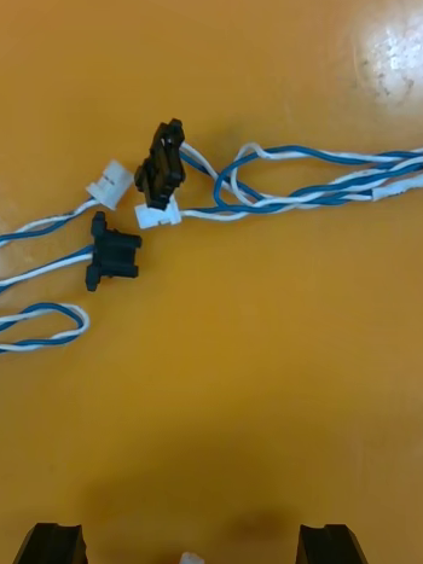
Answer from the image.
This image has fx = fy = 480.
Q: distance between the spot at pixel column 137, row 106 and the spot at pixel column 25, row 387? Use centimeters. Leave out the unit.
6.4

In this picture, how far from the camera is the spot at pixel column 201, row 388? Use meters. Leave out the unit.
0.105

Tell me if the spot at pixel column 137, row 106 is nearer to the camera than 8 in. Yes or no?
yes

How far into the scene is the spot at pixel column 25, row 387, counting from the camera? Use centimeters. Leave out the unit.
10.2

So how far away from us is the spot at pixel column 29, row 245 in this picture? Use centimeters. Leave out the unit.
9.8

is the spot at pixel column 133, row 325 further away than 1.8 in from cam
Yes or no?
yes

